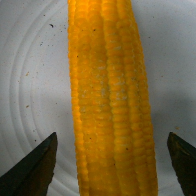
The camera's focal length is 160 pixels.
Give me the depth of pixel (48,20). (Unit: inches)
4.9 inches
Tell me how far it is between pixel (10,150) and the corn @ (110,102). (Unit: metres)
0.092 metres
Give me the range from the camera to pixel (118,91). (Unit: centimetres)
8.0 centimetres
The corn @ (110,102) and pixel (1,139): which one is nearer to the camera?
the corn @ (110,102)
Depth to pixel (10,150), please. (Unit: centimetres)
12.2 centimetres
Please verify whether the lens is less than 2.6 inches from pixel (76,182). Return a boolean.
false
